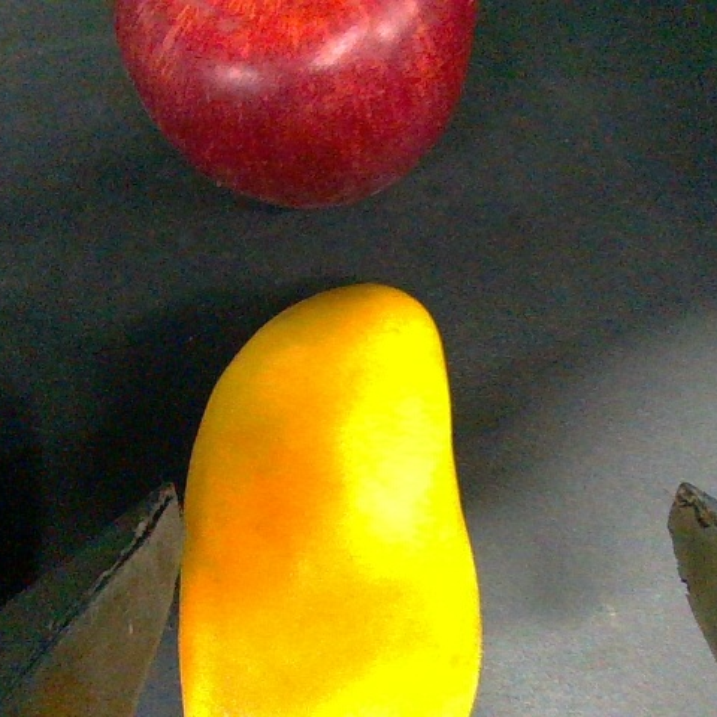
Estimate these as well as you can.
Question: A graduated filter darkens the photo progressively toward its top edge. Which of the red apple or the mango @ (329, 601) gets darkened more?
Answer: The red apple.

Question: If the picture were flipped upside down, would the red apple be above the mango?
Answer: No.

